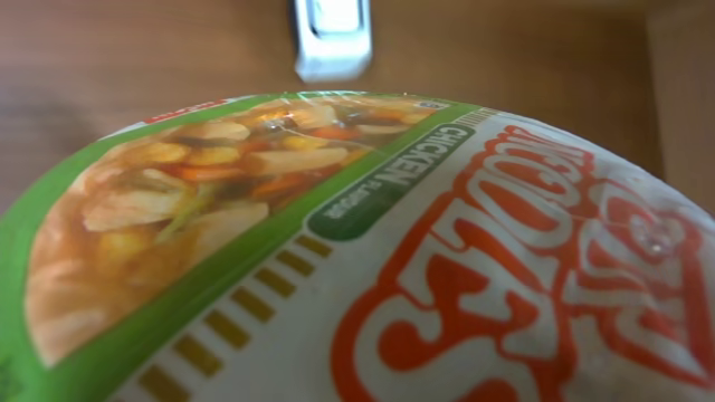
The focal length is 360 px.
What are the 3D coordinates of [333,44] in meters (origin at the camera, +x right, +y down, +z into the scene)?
(-0.030, -0.187, 0.428)

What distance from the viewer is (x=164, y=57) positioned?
41.2 centimetres

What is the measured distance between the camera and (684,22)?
0.754 m

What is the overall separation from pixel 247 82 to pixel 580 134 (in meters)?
0.602

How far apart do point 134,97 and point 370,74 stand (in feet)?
0.971

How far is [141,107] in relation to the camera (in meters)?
0.400

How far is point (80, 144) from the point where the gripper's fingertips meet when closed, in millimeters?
413

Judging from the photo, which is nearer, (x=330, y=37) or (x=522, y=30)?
(x=330, y=37)

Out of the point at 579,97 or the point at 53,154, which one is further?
the point at 579,97

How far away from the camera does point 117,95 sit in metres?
0.391

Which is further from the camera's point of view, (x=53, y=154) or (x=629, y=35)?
(x=629, y=35)

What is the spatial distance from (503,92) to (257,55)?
1.322 ft

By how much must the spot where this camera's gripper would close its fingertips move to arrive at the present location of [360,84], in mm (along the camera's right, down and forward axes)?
(3, -199, 411)

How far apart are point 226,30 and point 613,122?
731mm

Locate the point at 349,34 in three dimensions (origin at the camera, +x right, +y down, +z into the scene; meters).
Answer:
(-0.012, -0.202, 0.434)

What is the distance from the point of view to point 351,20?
43.2 centimetres

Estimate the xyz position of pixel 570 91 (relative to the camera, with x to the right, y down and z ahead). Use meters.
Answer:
(0.397, -0.209, 0.676)

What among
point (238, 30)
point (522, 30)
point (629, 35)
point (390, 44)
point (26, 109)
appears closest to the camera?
point (26, 109)

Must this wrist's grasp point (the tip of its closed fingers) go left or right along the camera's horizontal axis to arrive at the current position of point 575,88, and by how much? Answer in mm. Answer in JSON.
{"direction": "right", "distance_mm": 413}

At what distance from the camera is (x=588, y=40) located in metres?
0.706

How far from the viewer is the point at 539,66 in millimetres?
648

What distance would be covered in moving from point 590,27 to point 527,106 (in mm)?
255

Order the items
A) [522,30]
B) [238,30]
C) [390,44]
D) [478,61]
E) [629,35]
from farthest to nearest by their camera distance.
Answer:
[629,35] → [522,30] → [478,61] → [390,44] → [238,30]

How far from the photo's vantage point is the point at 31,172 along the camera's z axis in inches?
14.09

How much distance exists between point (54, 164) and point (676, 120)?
1090 millimetres

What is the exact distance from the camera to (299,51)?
1.408 feet
